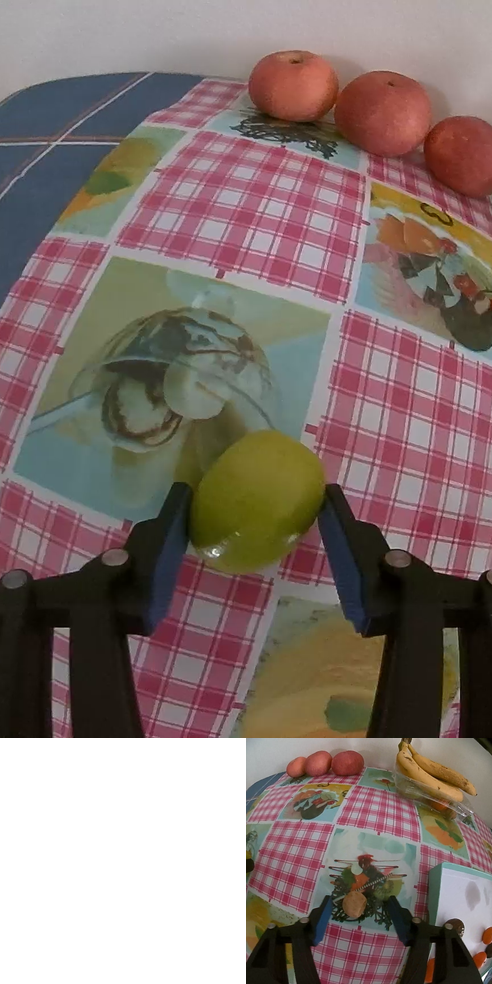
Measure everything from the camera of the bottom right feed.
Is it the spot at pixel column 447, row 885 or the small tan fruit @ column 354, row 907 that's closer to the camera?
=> The small tan fruit @ column 354, row 907
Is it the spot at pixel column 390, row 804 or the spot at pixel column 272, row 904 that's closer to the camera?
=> The spot at pixel column 272, row 904
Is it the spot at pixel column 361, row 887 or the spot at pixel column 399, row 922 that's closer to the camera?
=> The spot at pixel column 399, row 922
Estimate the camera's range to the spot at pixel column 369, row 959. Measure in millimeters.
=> Approximately 92 millimetres
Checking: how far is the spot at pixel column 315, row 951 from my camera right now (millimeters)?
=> Approximately 88 millimetres
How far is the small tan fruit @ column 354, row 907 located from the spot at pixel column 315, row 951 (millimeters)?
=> Approximately 73 millimetres
